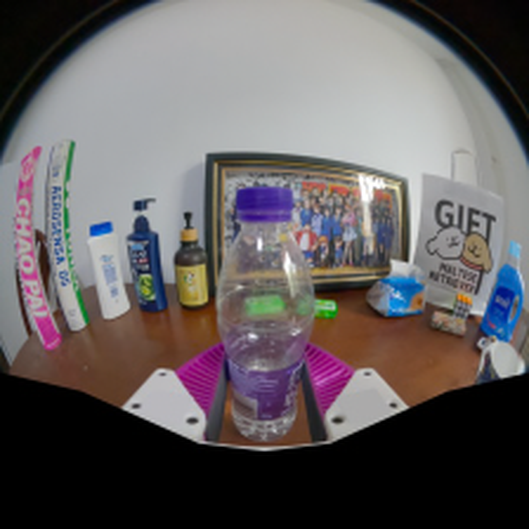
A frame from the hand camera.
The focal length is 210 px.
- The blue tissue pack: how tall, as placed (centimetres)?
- The blue tissue pack rises 7.9 cm from the table.
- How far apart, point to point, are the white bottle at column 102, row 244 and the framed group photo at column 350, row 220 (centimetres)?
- Measured in 3D, the distance from the white bottle at column 102, row 244 to the framed group photo at column 350, row 220 is 59.1 cm.
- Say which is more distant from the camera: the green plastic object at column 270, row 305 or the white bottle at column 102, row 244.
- Of the two, the green plastic object at column 270, row 305 and the white bottle at column 102, row 244, the farther is the white bottle.
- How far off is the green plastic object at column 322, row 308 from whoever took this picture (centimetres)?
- Judging by eye, the green plastic object at column 322, row 308 is 40.1 cm from the camera.
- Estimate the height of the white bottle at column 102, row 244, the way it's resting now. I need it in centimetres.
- In this pose, the height of the white bottle at column 102, row 244 is 18.6 cm.
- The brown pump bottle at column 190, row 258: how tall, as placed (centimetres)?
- The brown pump bottle at column 190, row 258 rises 15.9 cm from the table.
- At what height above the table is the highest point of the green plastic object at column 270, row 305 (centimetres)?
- The top of the green plastic object at column 270, row 305 is 17.9 cm above the table.
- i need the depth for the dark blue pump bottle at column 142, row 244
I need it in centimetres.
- The distance from the camera to the dark blue pump bottle at column 142, row 244 is 34.9 cm.
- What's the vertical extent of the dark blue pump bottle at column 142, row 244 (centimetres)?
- The dark blue pump bottle at column 142, row 244 rises 18.7 cm from the table.
